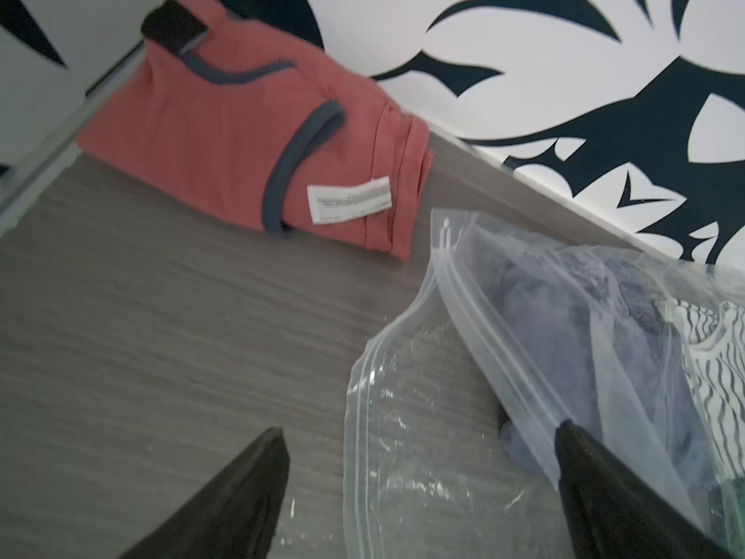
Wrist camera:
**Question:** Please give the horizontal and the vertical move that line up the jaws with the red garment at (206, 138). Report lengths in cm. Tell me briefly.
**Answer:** Approximately 16.7 cm to the left and 6.5 cm up.

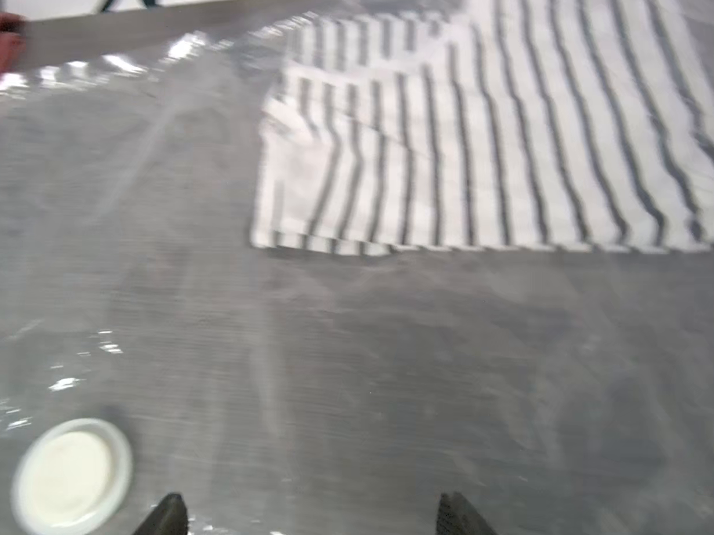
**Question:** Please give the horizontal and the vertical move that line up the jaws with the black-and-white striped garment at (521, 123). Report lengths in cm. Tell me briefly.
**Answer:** Approximately 12.1 cm to the right and 6.6 cm up.

